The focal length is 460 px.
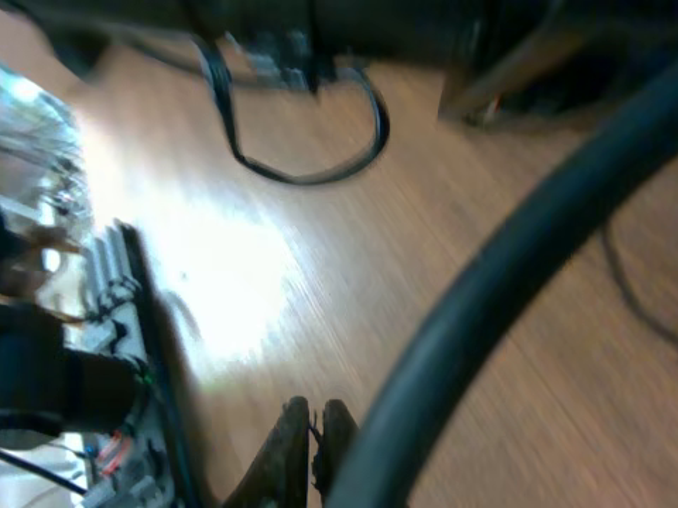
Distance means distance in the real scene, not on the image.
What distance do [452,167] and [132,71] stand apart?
518 millimetres

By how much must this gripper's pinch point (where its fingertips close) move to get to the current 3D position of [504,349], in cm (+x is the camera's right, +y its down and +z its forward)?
(10.5, 2.3, 18.8)

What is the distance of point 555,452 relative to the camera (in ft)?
0.829

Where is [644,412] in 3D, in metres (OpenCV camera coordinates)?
(0.158, 0.082, 0.241)

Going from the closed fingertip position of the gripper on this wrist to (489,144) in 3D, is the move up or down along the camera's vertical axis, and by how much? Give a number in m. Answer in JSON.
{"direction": "up", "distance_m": 0.114}

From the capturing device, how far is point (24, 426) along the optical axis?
27.3 cm

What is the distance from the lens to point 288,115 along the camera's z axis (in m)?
0.447

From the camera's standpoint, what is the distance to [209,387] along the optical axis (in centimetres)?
37.8

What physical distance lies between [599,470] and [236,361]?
25.8cm

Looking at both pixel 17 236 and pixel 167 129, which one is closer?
pixel 167 129

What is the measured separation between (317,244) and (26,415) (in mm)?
230

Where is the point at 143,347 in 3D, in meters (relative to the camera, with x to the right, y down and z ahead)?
(-0.169, 0.081, 0.389)

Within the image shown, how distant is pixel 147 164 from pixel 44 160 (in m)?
2.030

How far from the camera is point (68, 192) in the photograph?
2179 millimetres

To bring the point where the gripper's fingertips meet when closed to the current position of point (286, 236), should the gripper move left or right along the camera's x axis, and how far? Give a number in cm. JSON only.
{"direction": "left", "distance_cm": 4.2}

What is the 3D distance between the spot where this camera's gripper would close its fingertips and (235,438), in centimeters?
28.7

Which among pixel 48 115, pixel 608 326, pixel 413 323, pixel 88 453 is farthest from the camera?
pixel 48 115

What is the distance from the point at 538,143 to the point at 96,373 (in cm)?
35.9

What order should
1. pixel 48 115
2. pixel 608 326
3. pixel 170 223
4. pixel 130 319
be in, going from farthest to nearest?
1. pixel 48 115
2. pixel 170 223
3. pixel 130 319
4. pixel 608 326

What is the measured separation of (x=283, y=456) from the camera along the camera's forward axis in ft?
0.220

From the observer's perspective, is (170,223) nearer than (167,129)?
Yes

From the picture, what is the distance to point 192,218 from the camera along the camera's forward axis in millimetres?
462

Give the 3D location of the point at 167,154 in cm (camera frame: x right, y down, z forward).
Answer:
(-19.9, -11.5, 52.2)

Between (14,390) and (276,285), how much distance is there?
0.630ft

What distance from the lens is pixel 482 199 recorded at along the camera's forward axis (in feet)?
1.061

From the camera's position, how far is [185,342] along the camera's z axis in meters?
0.409

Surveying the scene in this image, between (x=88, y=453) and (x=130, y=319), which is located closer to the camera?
(x=88, y=453)
